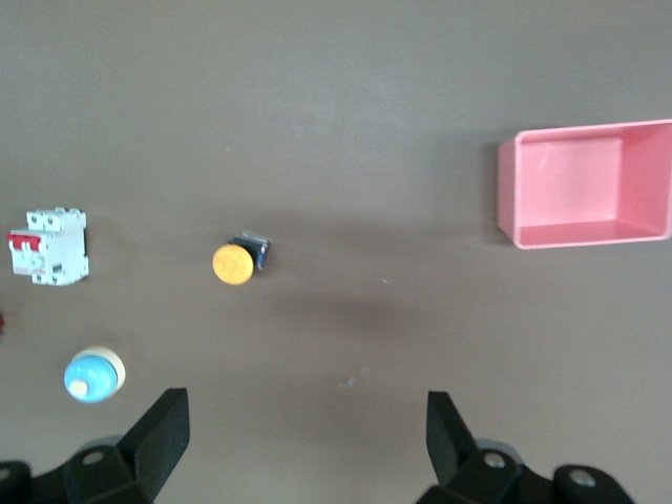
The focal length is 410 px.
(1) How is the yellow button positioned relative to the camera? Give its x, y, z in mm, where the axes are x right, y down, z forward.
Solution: (-103, 8, 394)
